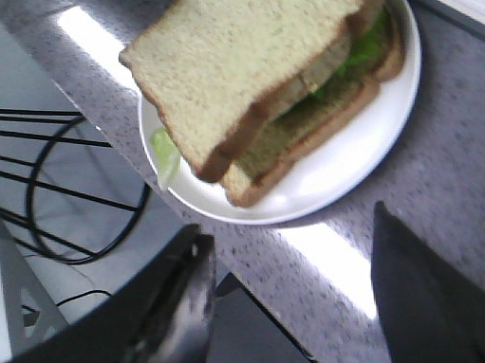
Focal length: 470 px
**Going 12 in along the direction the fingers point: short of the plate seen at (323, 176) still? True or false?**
False

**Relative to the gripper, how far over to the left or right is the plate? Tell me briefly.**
From here, 0.8 in right.

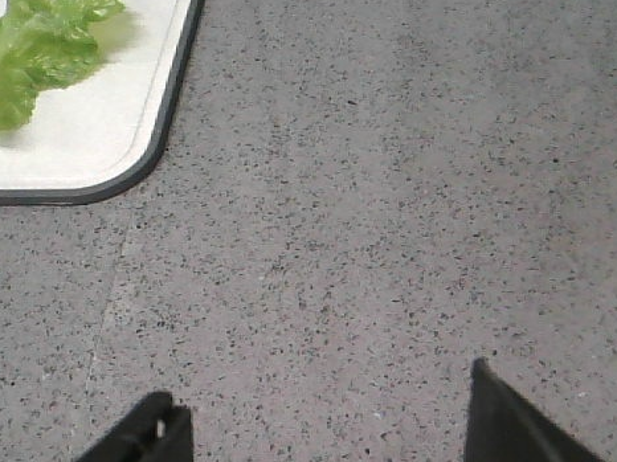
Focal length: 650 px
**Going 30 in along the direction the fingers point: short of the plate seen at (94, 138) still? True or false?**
False

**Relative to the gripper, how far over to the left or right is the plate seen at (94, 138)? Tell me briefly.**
From here, 5.3 in left.

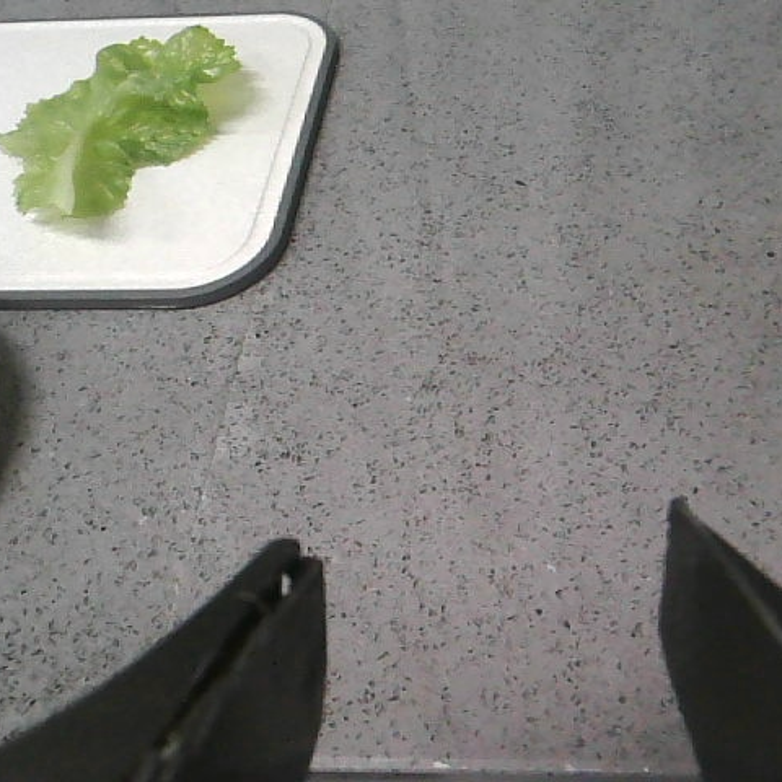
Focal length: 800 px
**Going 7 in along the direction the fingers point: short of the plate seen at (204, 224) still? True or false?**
True

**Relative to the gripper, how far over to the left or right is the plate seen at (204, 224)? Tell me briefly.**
From here, 5.3 in left.

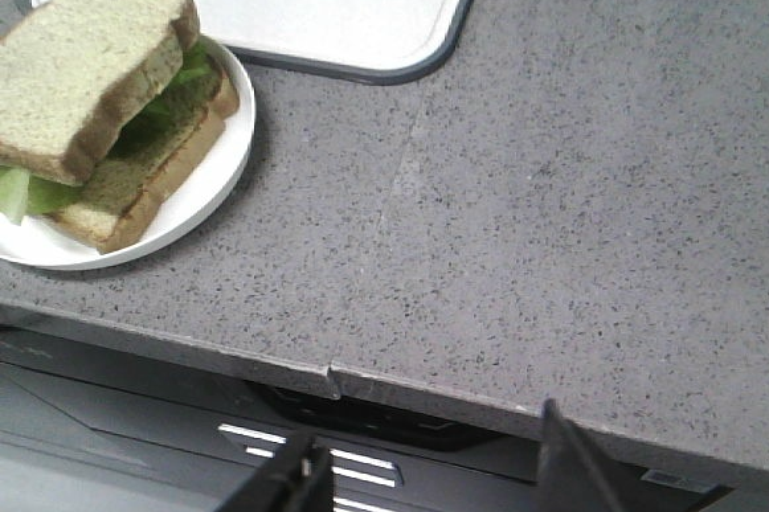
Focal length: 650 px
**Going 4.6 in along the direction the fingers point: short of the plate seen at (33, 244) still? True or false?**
True

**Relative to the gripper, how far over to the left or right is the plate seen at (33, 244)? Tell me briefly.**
From here, 8.6 in left.

